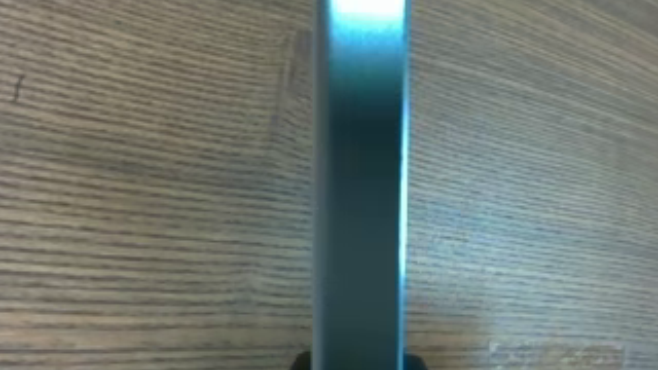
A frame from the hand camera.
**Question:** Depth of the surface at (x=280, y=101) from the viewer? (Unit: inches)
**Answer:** About 7.7 in.

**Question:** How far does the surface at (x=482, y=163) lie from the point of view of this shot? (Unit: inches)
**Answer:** The surface at (x=482, y=163) sits about 9.4 in away.

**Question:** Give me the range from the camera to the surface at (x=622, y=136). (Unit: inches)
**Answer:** 11.2 in, roughly.

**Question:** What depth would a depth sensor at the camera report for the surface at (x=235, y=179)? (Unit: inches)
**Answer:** About 7.4 in.

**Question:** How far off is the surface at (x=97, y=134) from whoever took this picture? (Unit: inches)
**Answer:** Close to 6.6 in.

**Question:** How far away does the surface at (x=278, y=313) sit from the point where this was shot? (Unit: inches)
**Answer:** Looks like 7.8 in.

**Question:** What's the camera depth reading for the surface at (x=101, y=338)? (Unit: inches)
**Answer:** 6.7 in.

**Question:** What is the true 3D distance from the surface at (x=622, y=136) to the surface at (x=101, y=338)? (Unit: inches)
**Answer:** They're about 8.8 in apart.

